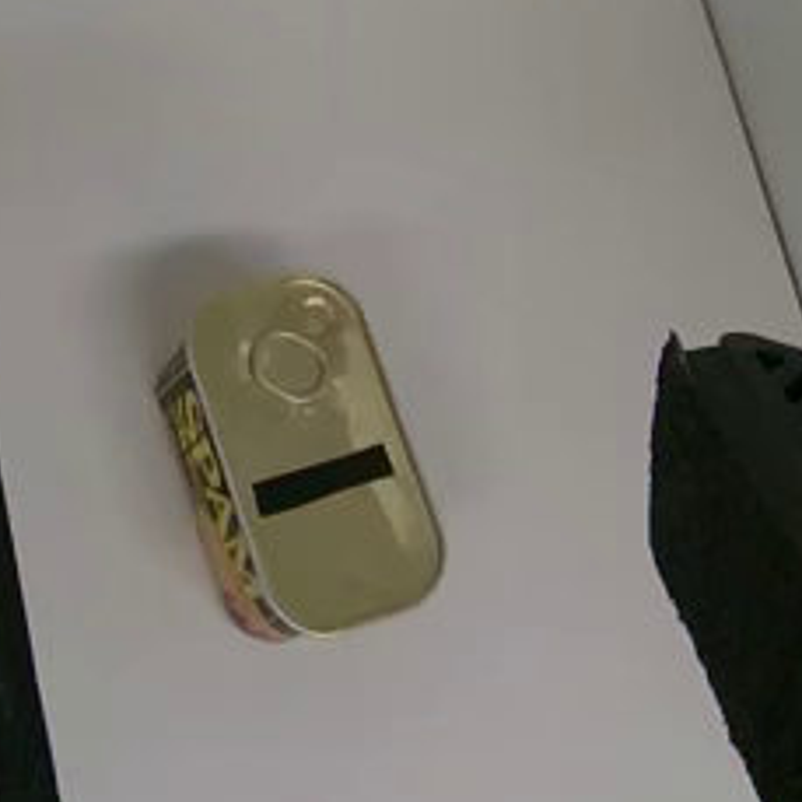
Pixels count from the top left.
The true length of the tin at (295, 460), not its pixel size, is 101 mm.
